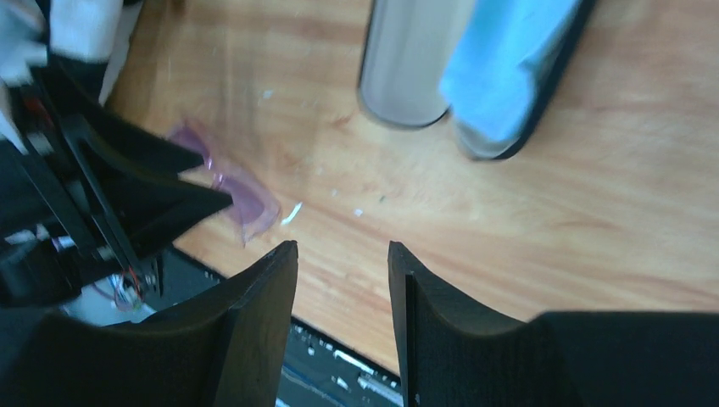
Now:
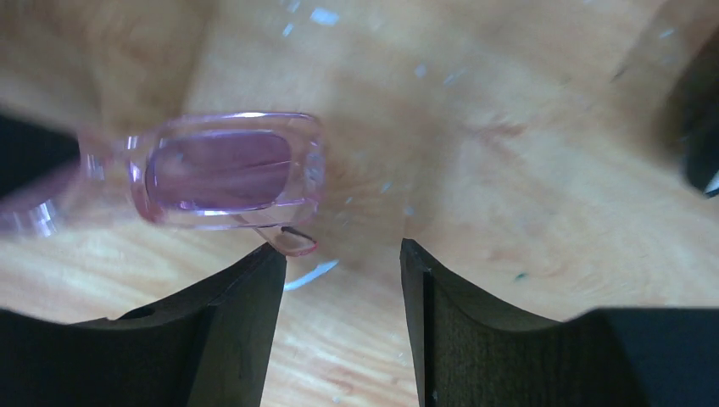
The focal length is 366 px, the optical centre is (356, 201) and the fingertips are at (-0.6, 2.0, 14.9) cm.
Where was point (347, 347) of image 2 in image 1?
[319, 254]
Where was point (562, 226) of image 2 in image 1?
[391, 165]
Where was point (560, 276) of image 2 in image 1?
[402, 196]
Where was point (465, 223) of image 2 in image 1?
[345, 172]
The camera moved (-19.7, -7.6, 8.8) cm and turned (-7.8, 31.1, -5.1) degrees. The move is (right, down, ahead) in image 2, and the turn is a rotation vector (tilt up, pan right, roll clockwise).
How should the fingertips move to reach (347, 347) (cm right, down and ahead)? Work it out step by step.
In image 1: (319, 254)
Lens distortion: small
With the camera's turn undone = (319, 254) rotated by (7.8, -31.1, 5.1) degrees = (80, 194)
Shift in x = 80 - 347 = -267 px
Pixels from centre = 80 - 356 = -276 px
Depth = (focal length * move right - pixels from centre * move ahead) / shift = (366 * (-19.7) - (-276) * 8.8) / (-267) = (-7210.2 - (-2428.8)) / (-267) = -4781.4 / (-267) = 17.9 cm
Right of the camera = (x - centre x) * depth / focal length = (347 - 356) * 17.9 / 366 = -0.4 cm
Down from the camera = (y - centre y) * depth / focal length = (347 - 201) * 17.9 / 366 = 7.1 cm
Offset = (right, down, depth) - fingertips = (-0.4, 7.1, 17.9) - (-0.6, 2.0, 14.9) = (0.2, 5.1, 3.0) cm
Between the fingers? no
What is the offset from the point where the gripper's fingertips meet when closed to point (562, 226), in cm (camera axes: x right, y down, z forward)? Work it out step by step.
In image 1: (391, 165)
Lens distortion: small
With the camera's turn undone = (391, 165) rotated by (7.8, -31.1, 5.1) degrees = (185, 100)
Shift in x = 185 - 562 = -377 px
Pixels from centre = 185 - 356 = -171 px
Depth = (focal length * move right - pixels from centre * move ahead) / shift = (366 * (-19.7) - (-171) * 8.8) / (-377) = (-7210.2 - (-1504.8)) / (-377) = -5705.4 / (-377) = 15.1 cm
Right of the camera = (x - centre x) * depth / focal length = (562 - 356) * 15.1 / 366 = 8.5 cm
Down from the camera = (y - centre y) * depth / focal length = (226 - 201) * 15.1 / 366 = 1.0 cm
Offset = (right, down, depth) - fingertips = (8.5, 1.0, 15.1) - (-0.6, 2.0, 14.9) = (9.1, -1.0, 0.2) cm
Between the fingers? no
